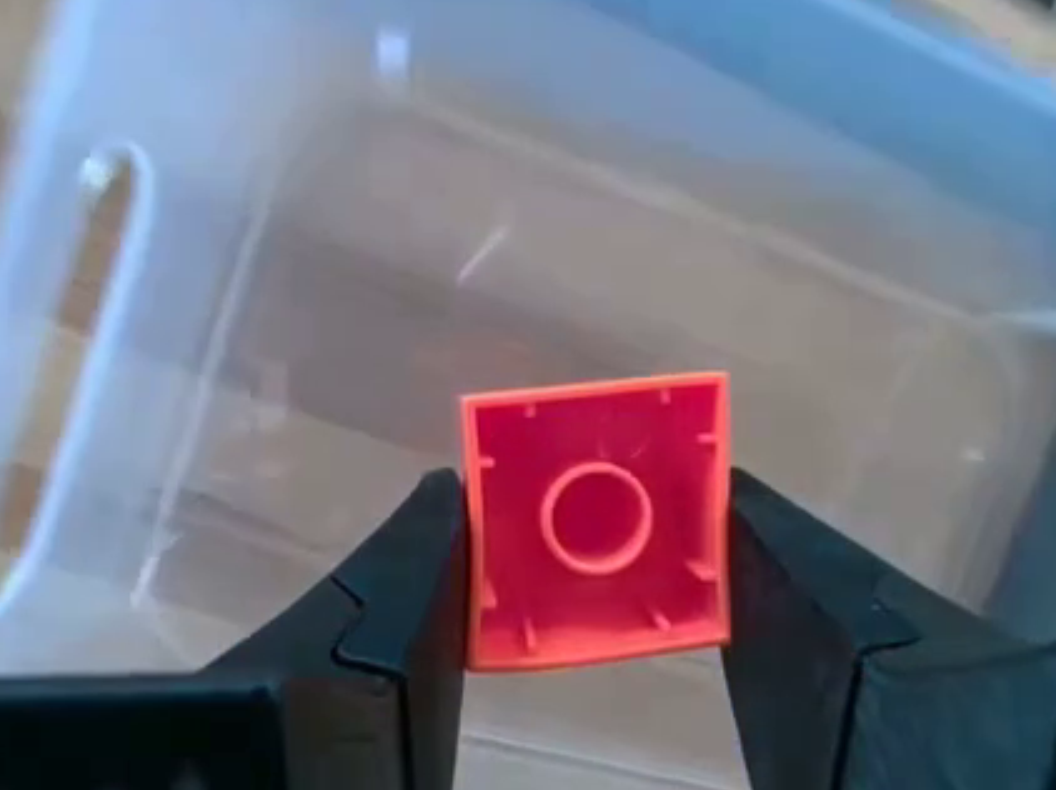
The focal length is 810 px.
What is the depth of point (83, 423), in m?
0.152
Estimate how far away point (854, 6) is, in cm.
16.2
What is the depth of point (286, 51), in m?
0.152
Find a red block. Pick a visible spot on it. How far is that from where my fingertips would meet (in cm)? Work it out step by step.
Where the fingertips would meet: at (584, 508), depth ≈ 10.9 cm
Red block: at (594, 456), depth ≈ 9.4 cm
Forward = object depth - fingertip depth = 9.4 - 10.9 = -1.5 cm
Right of the fingertips ≈ 0.0 cm
Down from the fingertips ≈ -0.8 cm
Total distance = √(forward² + right² + down²) = √((-1.5)² + 0.0² + (-0.8)²) = 1.7 cm
